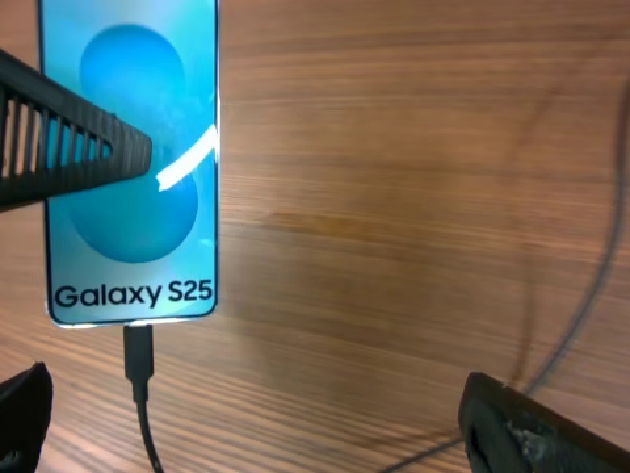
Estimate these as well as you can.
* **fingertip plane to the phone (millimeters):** 106
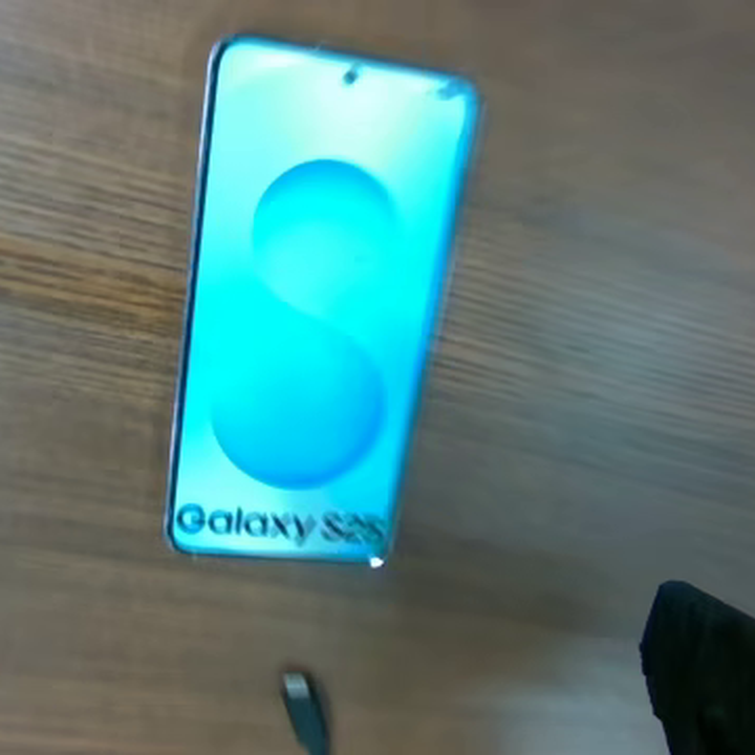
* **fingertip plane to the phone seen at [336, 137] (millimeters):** 118
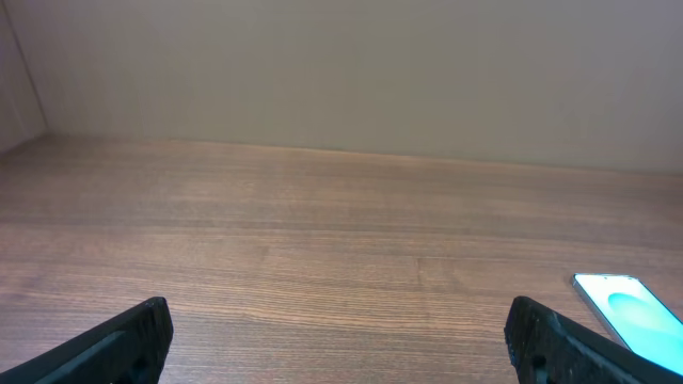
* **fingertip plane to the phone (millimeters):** 163
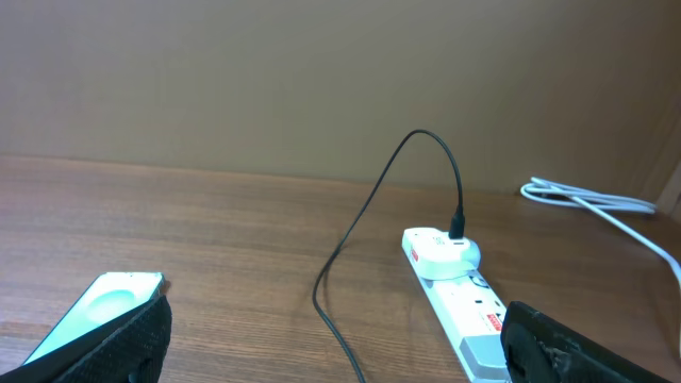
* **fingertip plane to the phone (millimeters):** 194
